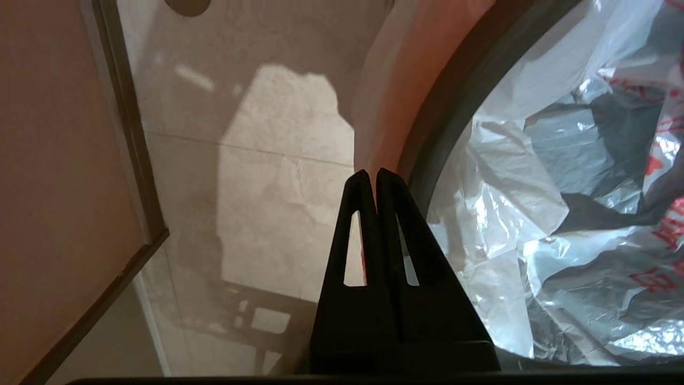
How far away does the spot at x=269, y=206 sit from the point where this was shot? 52.1 cm
Please report the distance between the lens and the spot at x=538, y=340. 22.0 cm
Compare the spot at x=211, y=221 with the spot at x=660, y=286: which one is closer to the camera? the spot at x=660, y=286
Who's farther from the camera here, the spot at x=506, y=299 or the spot at x=204, y=107? the spot at x=204, y=107
